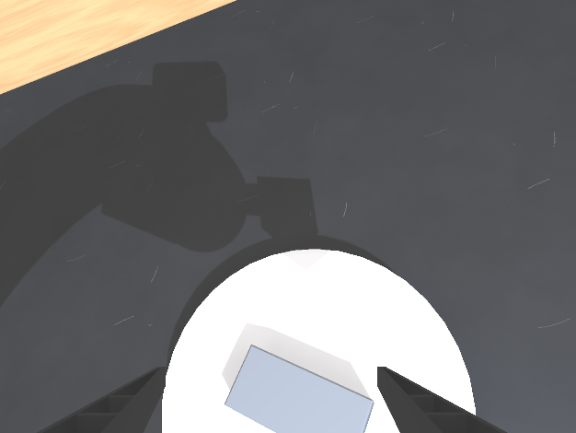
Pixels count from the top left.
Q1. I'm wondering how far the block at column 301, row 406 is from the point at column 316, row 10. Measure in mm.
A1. 369 millimeters

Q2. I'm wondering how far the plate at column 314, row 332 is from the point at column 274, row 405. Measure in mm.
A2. 54 millimeters

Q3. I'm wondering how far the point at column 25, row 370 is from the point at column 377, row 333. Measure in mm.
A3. 254 millimeters

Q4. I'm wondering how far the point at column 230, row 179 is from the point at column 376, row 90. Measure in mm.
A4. 144 millimeters

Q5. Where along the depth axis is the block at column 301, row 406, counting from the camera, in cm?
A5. 21.0 centimeters

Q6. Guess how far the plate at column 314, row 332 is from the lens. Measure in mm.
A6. 252 millimeters

